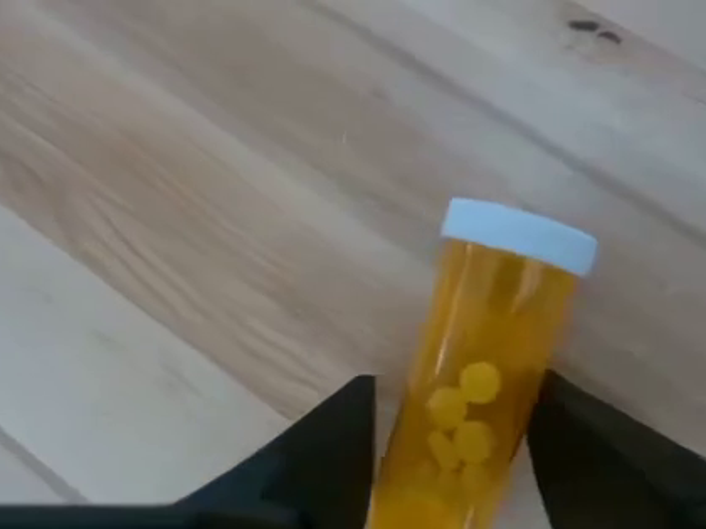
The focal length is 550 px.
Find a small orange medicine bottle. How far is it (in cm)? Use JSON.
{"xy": [516, 262], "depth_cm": 8.4}
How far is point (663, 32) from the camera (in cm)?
9.6
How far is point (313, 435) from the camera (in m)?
0.08
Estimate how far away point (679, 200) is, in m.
0.10
